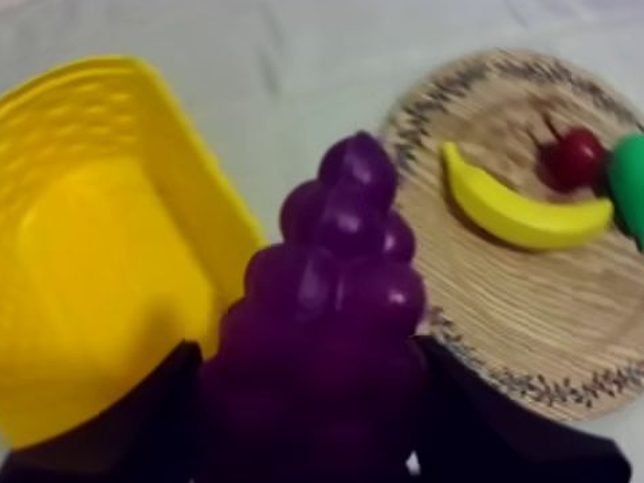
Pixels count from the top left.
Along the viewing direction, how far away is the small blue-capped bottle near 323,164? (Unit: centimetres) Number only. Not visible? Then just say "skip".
skip
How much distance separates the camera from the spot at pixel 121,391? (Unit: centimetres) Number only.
34.5
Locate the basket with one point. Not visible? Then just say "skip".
57,260
